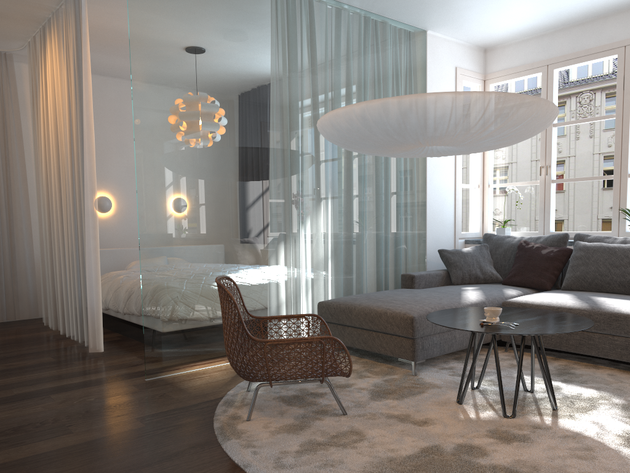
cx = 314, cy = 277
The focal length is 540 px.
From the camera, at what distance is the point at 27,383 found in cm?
354

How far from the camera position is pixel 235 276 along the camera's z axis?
3946 mm

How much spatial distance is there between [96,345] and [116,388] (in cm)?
89

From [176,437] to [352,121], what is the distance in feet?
6.24

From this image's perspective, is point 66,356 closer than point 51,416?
No

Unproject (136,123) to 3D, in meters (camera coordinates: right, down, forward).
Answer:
(-1.12, -0.97, 3.42)

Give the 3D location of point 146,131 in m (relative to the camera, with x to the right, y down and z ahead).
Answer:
(-1.07, -0.93, 3.46)

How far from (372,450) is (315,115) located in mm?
2833

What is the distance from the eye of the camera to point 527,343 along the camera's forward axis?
12.9 ft

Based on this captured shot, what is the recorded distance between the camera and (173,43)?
3540 mm

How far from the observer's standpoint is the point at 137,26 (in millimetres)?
3382

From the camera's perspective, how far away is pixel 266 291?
13.6ft

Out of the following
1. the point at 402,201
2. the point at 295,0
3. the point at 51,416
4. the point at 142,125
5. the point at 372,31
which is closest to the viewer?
the point at 51,416

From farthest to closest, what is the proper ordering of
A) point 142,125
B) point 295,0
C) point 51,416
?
point 295,0
point 142,125
point 51,416

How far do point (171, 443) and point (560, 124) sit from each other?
4.58 metres

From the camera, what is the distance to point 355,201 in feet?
15.3

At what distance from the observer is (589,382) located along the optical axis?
3297mm

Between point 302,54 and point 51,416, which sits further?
point 302,54

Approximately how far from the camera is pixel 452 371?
359 cm

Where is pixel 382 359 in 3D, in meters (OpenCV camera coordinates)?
(0.50, 0.60, 3.98)

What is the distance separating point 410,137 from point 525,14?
2635 millimetres

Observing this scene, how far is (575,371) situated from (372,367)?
1.32 metres

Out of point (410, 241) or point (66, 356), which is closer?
point (66, 356)
